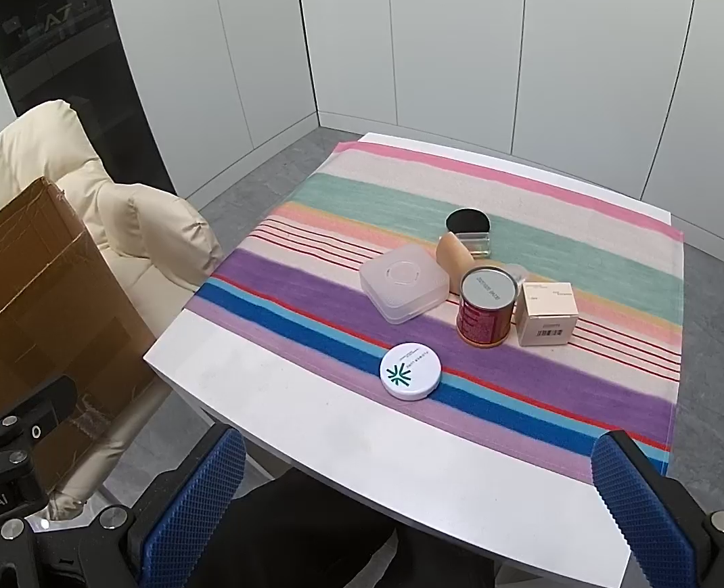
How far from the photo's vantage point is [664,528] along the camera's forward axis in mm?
58

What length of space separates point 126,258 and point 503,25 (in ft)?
3.794

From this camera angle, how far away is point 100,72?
36.23 inches

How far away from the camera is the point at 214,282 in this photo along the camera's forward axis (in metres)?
0.518

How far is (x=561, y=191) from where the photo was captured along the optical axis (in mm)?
562

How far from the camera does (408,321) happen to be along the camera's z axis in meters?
0.438

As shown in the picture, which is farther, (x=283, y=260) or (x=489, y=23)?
(x=489, y=23)

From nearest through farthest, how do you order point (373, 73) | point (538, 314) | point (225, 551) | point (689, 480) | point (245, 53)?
1. point (225, 551)
2. point (538, 314)
3. point (689, 480)
4. point (245, 53)
5. point (373, 73)

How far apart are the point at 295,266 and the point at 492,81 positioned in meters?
1.039

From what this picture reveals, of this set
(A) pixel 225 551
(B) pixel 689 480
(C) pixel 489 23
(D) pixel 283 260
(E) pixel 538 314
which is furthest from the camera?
(C) pixel 489 23

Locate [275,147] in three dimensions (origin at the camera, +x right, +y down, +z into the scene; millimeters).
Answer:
(-374, -611, 1649)

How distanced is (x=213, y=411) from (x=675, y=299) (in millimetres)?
549

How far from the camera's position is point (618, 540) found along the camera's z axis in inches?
9.97

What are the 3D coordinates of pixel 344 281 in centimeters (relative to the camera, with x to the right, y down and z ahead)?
(-2.1, -1.5, 48.9)

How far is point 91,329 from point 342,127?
1.559m

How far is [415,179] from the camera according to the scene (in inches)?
24.17

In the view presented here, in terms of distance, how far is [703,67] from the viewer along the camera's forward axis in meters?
0.691

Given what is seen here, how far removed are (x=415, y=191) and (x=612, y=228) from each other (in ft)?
0.948

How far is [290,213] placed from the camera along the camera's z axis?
0.592 metres

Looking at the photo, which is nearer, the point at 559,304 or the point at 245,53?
the point at 559,304

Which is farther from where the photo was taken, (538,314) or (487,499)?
(538,314)

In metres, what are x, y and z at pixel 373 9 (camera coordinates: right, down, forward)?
(0.008, -1.003, 1.222)

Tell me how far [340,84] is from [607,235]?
1394 millimetres
